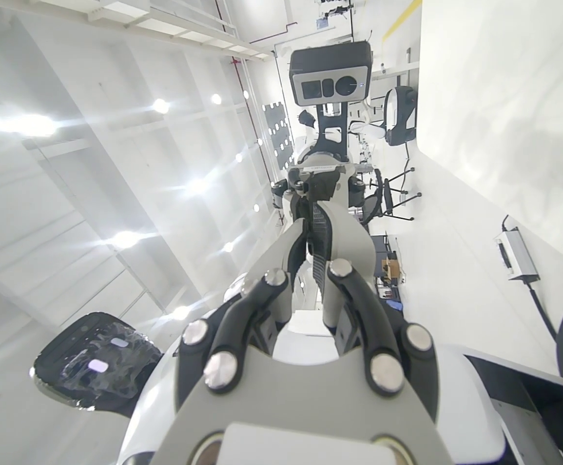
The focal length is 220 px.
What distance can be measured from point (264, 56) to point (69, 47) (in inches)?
185.04

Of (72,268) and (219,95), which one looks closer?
(72,268)

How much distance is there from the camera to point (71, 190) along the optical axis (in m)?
3.491

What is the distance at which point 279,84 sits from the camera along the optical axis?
6.548 meters

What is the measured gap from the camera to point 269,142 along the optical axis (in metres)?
7.117

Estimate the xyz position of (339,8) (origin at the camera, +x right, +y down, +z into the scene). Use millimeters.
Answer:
(1429, -5506, 4784)

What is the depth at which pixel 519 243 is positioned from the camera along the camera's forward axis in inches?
40.67

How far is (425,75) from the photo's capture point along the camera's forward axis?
452mm

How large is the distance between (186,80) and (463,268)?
6.136 meters

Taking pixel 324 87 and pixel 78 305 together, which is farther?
pixel 78 305

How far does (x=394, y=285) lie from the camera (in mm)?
4976

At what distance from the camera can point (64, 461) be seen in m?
3.690

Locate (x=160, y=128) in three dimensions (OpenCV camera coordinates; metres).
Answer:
(-2.331, -2.061, 4.410)

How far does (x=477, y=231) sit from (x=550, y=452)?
147.9 cm

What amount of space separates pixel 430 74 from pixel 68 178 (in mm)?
4537

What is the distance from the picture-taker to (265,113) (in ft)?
22.834

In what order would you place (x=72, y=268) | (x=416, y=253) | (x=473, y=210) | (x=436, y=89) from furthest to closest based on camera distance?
(x=72, y=268)
(x=416, y=253)
(x=473, y=210)
(x=436, y=89)

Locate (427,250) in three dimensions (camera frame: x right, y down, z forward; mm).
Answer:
(1901, 222, 2615)

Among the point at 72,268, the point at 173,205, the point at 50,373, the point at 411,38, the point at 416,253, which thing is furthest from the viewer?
the point at 173,205

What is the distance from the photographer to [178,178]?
4.715 m

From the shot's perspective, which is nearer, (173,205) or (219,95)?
(173,205)

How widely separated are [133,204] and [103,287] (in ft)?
4.537

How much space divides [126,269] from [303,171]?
15.533 feet
